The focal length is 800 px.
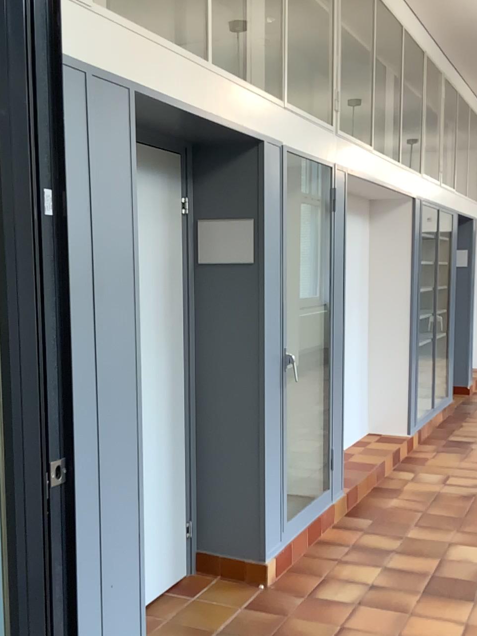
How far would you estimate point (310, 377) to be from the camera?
484cm

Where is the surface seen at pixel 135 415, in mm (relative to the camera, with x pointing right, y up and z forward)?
(-349, -328, 2683)

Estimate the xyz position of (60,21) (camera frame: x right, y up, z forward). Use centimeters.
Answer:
(-52, 87, 240)

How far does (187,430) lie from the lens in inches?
156

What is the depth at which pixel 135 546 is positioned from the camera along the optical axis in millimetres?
2676

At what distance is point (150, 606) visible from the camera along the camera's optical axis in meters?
3.55

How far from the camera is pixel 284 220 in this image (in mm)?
4350

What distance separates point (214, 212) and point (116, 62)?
1.36 metres

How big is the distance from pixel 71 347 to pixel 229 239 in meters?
1.58

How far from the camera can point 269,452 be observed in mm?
3867

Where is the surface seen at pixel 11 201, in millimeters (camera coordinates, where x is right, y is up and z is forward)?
(-432, 221, 1536)

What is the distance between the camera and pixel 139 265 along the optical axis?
3617 millimetres

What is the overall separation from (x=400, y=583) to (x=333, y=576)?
13.3 inches

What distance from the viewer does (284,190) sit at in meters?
4.43

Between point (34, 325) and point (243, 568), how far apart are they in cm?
278

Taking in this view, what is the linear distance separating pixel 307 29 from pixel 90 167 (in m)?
2.39

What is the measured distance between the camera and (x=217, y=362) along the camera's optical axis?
3.94 meters

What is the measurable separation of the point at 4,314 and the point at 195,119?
84.8 inches
